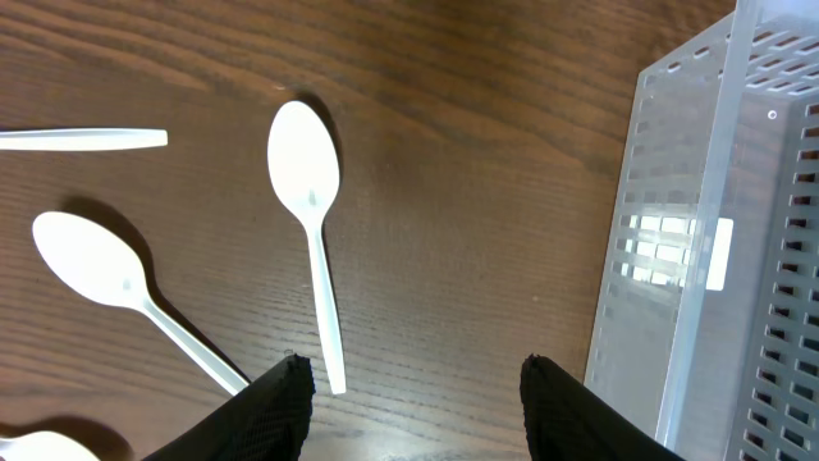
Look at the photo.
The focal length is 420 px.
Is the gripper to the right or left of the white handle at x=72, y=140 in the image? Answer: Right
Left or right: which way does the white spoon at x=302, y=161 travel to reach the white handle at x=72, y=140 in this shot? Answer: Left
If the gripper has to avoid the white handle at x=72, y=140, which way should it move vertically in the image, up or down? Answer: Down
